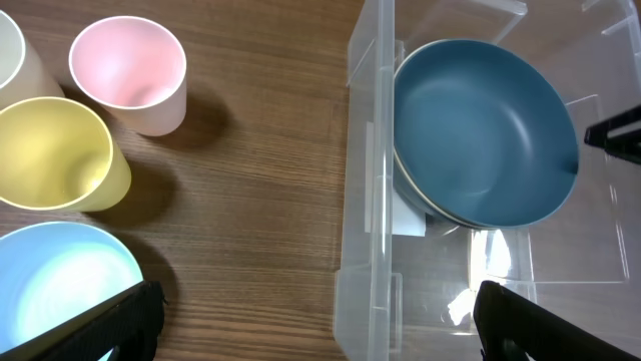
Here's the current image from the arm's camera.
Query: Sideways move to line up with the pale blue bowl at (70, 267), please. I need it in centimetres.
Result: That's 20.7 centimetres left.
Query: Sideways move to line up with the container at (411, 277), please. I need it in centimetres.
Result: That's 9.5 centimetres right.
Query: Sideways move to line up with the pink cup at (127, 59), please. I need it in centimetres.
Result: That's 16.4 centimetres left.
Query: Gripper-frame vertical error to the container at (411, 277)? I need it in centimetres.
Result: The up/down offset of the container at (411, 277) from the tool axis, in the end effector's frame, is 16.8 centimetres down.
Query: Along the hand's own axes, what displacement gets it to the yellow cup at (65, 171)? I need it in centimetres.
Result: The gripper should go 21.7 centimetres left, 4.1 centimetres down and 17.8 centimetres forward.
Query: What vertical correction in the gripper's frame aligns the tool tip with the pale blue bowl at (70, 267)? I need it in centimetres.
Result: It's 10.8 centimetres down in the gripper's frame.
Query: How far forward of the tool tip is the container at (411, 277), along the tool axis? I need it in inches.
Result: That'd be 7.5 inches.
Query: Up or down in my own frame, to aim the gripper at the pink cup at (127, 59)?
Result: In gripper coordinates, pointing straight at the pink cup at (127, 59) requires the gripper to move up.
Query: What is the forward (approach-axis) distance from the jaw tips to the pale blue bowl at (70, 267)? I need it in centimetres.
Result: 13.6 centimetres.
